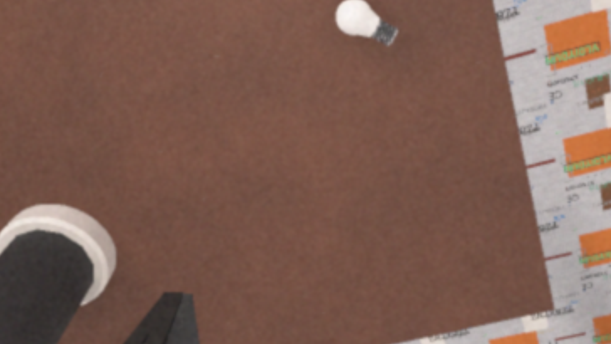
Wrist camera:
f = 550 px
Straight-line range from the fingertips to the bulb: 25 cm.
